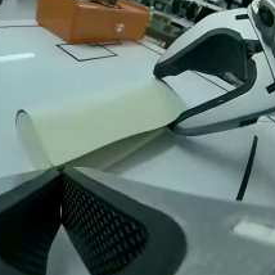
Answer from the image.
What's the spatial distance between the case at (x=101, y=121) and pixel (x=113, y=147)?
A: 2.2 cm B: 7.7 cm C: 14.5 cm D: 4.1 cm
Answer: A: 2.2 cm
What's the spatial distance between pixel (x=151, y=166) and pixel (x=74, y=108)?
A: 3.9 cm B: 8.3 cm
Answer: B: 8.3 cm
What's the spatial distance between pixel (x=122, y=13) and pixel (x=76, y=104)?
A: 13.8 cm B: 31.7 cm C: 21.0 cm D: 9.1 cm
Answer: B: 31.7 cm
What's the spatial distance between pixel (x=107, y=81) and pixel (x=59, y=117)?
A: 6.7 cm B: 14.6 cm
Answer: B: 14.6 cm
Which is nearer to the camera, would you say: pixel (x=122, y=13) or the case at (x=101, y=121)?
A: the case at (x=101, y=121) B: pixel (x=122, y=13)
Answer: A: the case at (x=101, y=121)
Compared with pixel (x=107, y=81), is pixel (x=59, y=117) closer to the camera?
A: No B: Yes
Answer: B: Yes
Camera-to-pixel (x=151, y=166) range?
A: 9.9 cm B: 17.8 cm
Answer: B: 17.8 cm
